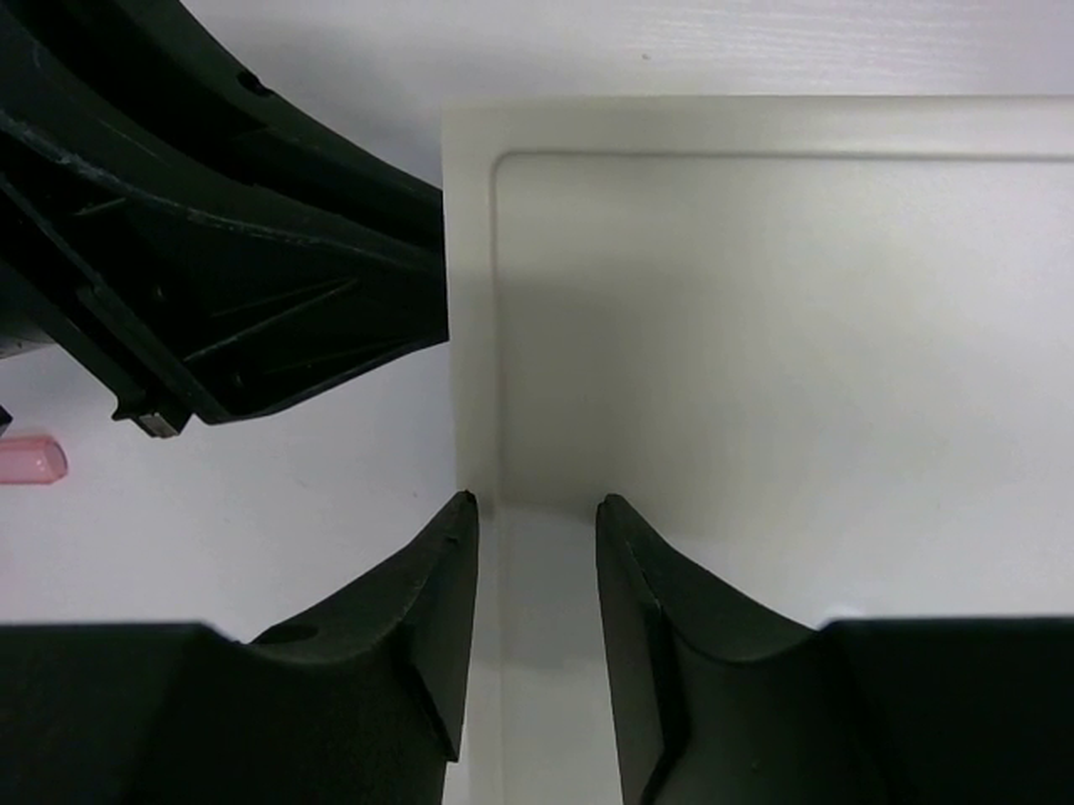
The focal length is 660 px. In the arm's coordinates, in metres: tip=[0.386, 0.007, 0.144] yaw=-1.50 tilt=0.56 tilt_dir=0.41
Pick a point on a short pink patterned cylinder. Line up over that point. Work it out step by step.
Short pink patterned cylinder: pixel (31, 460)
Spot straight below the gripper: (538, 502)
Gap right in the image ≈ -0.326 m
Gap up in the image ≈ -0.077 m (measured parallel to the ground, though from here the point appears above the landing spot)
Image right, in the arm's axes = (cos(yaw), sin(yaw)) = (cos(-1.50), sin(-1.50)) = (0.071, -0.997)
Image up, in the arm's axes = (-sin(yaw), cos(yaw)) = (0.997, 0.071)
Move = gap right · image right + gap up · image up = -0.326 · (0.071, -0.997) + (-0.077) · (0.997, 0.071) = (-0.100, 0.320) m
Target = tip + move = (0.386, 0.007) + (-0.100, 0.320) = (0.286, 0.327) m
Distance to move = √((-0.100)² + 0.320²) = 0.335 m
Lined up before moving (within 0.02 m)? 0.335 ≥ 0.02, so no
